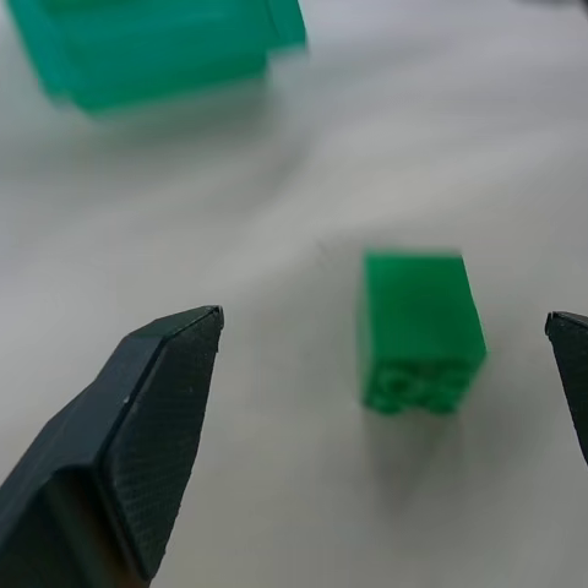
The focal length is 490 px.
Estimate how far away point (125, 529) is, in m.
0.060
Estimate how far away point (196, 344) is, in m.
0.085
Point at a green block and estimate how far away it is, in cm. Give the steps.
Position in the image: (419, 328)
Edges: (369, 332), (483, 333)
Apparent span = √((483 − 369)² + (333 − 332)²) = 114 px
Actual span ≈ 3.0 cm
Distance from the camera = focal length × actual span / apparent span = 490 × 3.0 / 114 = 12.9 cm
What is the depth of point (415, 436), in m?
0.141
